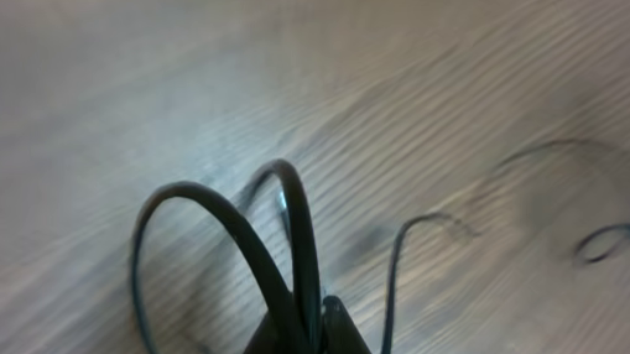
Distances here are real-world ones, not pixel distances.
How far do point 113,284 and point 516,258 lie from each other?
342 millimetres

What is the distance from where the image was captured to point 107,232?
287mm

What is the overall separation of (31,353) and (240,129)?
0.685ft

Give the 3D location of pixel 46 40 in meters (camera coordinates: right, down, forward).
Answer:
(-0.203, -0.103, 0.300)

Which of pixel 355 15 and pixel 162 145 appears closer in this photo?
pixel 162 145

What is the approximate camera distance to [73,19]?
1.009ft

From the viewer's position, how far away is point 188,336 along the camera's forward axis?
0.949 ft

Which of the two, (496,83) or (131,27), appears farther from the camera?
(496,83)

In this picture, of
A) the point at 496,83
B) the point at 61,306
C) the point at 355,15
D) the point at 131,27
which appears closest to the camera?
the point at 61,306

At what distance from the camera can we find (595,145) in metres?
0.424

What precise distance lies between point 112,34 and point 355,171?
0.738 ft

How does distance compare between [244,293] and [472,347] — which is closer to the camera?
[244,293]

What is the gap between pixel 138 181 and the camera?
29.9 cm

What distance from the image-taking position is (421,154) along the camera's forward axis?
36.6 cm

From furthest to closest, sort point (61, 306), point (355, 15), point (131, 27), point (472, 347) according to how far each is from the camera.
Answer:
point (355, 15) → point (472, 347) → point (131, 27) → point (61, 306)

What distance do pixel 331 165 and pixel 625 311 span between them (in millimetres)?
332

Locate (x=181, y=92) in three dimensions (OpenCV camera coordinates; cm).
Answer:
(-10.7, -6.8, 31.9)

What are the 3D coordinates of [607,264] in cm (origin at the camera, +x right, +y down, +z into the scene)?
(29.3, 8.7, 40.0)

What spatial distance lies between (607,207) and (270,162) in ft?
1.154

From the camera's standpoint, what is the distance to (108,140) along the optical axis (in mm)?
298

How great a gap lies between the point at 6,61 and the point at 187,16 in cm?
13.5

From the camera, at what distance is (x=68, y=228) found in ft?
0.923

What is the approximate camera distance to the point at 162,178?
304 mm
